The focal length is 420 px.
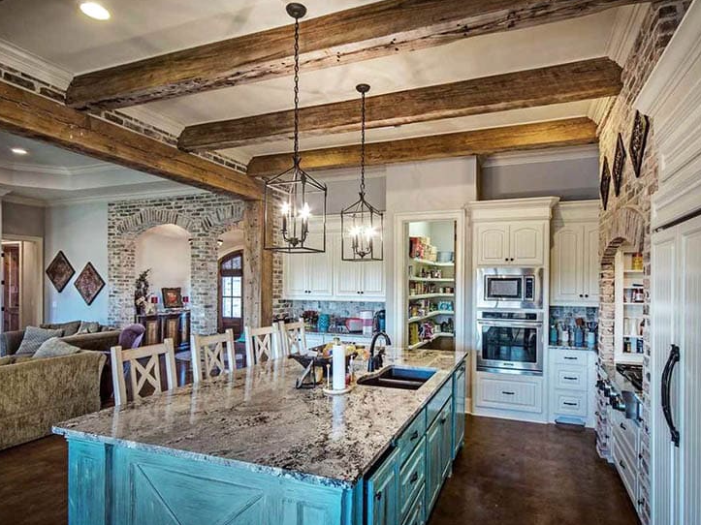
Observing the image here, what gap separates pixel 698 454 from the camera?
147 cm

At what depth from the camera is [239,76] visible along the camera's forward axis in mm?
2983

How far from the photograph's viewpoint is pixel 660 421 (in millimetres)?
1924

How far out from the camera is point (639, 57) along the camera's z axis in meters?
2.60

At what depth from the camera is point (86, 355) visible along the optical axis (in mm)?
4579

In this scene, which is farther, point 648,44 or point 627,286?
point 627,286

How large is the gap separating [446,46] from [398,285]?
3.04 m

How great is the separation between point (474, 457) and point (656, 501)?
191cm

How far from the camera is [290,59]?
9.16ft

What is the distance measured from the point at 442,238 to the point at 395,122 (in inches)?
143

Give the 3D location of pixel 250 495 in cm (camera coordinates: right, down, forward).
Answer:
(-39, 91, 167)

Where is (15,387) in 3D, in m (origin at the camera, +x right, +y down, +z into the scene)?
(-3.03, 1.14, 4.01)

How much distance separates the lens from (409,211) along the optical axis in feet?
17.6

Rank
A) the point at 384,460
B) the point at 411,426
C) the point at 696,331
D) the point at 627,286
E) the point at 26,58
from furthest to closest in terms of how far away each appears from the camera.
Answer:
the point at 627,286, the point at 26,58, the point at 411,426, the point at 384,460, the point at 696,331

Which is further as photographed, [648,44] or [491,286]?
[491,286]

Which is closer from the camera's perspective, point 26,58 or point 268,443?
point 268,443

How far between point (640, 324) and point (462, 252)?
6.49ft

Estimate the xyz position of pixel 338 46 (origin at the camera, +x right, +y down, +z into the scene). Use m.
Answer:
(-0.07, -1.31, 2.59)

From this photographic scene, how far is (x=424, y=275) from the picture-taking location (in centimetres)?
640

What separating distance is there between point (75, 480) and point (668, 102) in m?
3.20

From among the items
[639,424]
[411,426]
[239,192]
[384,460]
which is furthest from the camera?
[239,192]

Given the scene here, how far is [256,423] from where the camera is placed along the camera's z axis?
2.07 meters

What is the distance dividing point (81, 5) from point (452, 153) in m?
3.40
